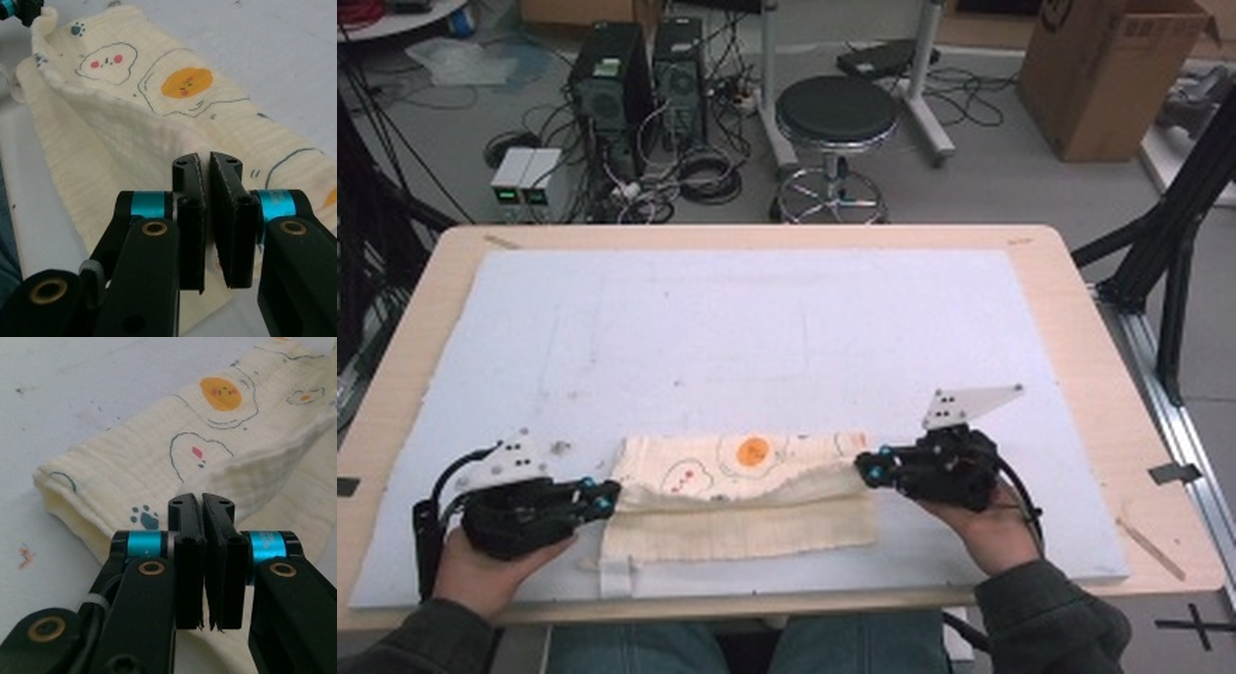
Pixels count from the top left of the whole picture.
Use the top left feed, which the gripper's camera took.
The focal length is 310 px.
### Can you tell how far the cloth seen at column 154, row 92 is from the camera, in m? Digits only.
0.241

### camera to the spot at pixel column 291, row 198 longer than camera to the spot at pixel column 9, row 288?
no

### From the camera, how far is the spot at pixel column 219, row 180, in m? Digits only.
0.093

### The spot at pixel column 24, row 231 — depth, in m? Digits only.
0.196

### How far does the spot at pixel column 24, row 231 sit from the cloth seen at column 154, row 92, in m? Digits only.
0.137

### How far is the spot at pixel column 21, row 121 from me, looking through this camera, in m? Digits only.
0.271

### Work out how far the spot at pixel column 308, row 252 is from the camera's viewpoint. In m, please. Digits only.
0.061

